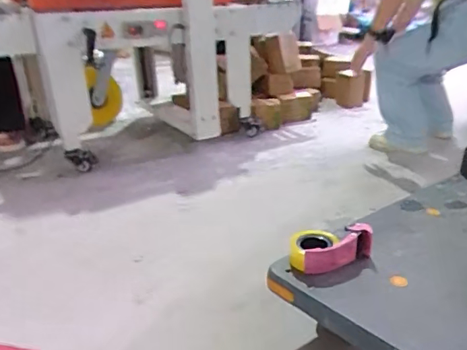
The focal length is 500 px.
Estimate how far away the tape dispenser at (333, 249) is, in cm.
101.8
